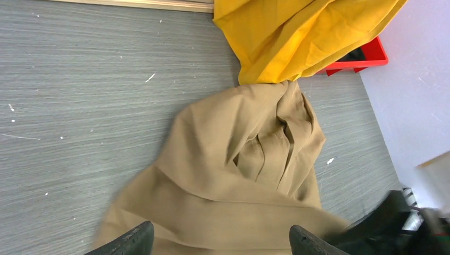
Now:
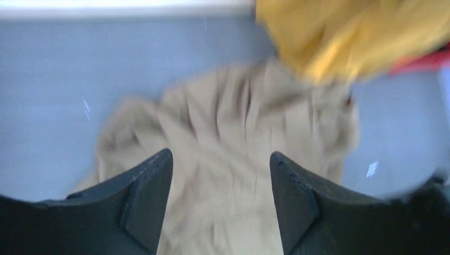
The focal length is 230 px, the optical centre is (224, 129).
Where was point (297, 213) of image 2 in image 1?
on the gripper
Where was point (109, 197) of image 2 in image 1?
on the gripper
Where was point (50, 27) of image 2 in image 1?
out of view
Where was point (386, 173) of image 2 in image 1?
[341, 98]
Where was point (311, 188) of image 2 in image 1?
on the gripper
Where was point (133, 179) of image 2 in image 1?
on the gripper
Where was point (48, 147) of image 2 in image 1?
out of view
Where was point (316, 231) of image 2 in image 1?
on the gripper
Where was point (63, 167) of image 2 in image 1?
out of view
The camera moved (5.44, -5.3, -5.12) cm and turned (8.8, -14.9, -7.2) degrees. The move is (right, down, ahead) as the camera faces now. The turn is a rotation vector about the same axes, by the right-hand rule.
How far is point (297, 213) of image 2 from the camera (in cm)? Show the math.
In image 1: it moves with the camera, so can't triangulate
Depth by eye ≈ 9.0 cm
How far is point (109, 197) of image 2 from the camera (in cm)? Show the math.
In image 1: it moves with the camera, so can't triangulate
Depth by eye ≈ 6.9 cm
